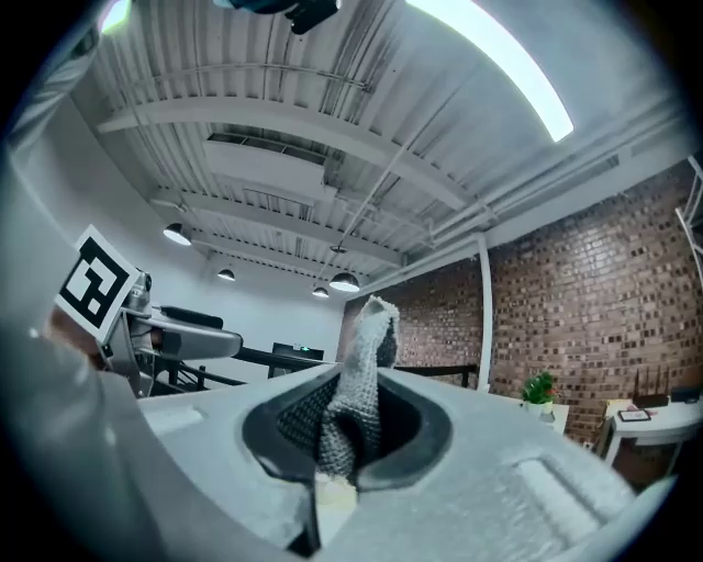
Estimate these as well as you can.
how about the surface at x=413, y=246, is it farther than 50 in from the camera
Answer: Yep
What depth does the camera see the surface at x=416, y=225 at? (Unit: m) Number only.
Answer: 2.260
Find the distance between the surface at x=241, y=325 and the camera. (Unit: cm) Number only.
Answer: 488.9
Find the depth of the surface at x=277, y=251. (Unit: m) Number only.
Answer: 4.485
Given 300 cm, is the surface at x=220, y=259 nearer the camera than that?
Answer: Nope
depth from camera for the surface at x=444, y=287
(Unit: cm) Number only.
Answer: 236.0
